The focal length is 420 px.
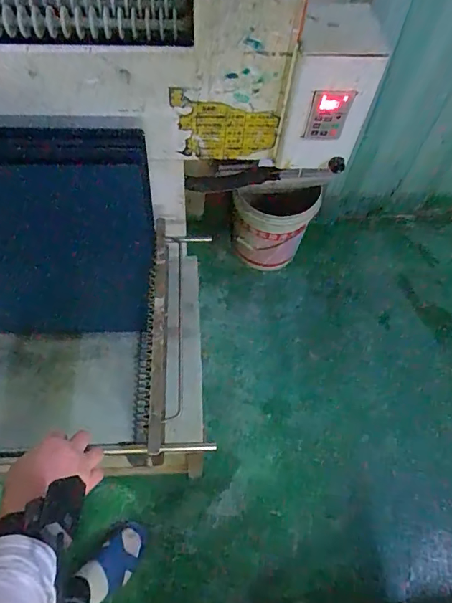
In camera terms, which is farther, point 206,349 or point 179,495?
point 206,349

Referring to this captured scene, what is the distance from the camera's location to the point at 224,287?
143.6cm

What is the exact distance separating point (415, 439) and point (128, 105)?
47.12 inches

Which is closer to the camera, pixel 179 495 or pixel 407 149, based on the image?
pixel 179 495

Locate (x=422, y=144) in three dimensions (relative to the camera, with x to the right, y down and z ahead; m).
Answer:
(0.607, -0.485, 1.301)

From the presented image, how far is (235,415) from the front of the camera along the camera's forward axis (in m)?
1.287

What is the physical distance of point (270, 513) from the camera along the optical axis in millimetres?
1156

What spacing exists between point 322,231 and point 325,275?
0.501 feet

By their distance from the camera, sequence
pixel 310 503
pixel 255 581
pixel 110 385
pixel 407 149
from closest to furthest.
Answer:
pixel 110 385, pixel 255 581, pixel 310 503, pixel 407 149

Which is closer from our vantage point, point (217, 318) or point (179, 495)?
point (179, 495)

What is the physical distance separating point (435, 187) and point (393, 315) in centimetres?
43.8

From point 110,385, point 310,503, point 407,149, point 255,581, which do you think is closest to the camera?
point 110,385

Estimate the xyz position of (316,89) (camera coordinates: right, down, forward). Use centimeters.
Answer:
(12.9, -30.3, 60.2)

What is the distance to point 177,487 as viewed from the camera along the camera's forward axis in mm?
1189

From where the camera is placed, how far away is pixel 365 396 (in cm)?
132.9

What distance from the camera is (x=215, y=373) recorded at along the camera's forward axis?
4.342 feet

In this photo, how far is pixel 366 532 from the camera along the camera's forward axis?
115.7 centimetres

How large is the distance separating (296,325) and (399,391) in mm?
381

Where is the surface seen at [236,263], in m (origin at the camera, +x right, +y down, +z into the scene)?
(0.036, -0.133, 1.469)

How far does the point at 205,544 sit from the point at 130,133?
1019 mm

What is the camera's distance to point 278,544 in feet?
3.633

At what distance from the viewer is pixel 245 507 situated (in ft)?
3.817

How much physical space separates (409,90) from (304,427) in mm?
1022
